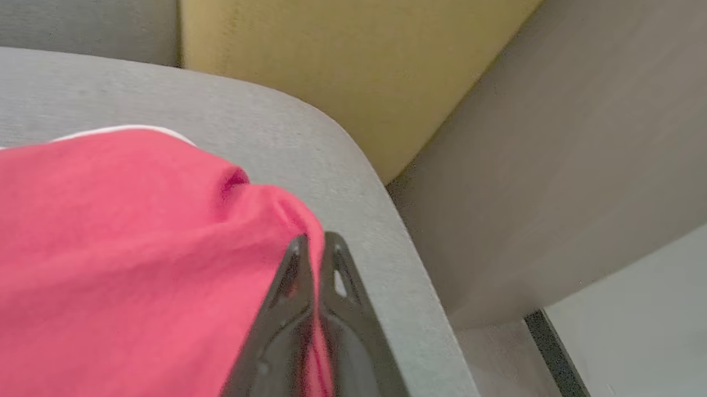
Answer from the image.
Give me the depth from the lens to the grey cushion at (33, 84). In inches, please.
8
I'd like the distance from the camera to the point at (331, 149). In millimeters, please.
282
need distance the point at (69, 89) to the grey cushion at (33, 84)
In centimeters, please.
2
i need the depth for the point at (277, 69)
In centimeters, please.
35
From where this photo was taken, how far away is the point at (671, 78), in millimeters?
337
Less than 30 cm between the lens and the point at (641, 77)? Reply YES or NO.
NO
